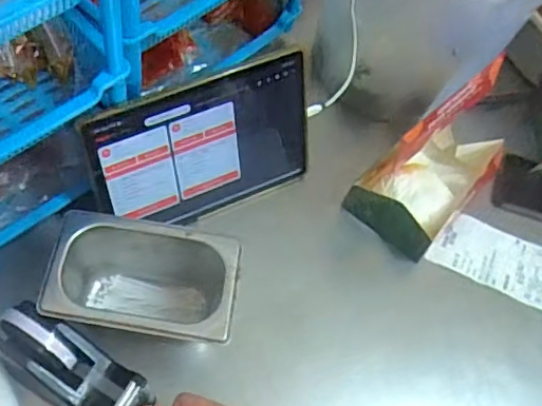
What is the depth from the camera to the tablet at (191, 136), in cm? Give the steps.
Edges: (91, 184), (304, 112)
Actual size across the line of sight ~ 24.4 cm
Size in the image = sqrt((304 - 91)**2 + (184 - 112)**2) = 225 px
Focal length ~ 610 px
Distance = focal length * actual size / size in the image = 610 * 24.4 / 225 = 66.2 cm
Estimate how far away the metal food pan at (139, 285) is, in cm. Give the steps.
Edges: (49, 262), (236, 293)
Actual size across the line of sight ~ 19.0 cm
Size in the image = sqrt((236 - 49)**2 + (293 - 262)**2) = 190 px
Distance = focal length * actual size / size in the image = 610 * 19.0 / 190 = 61.0 cm
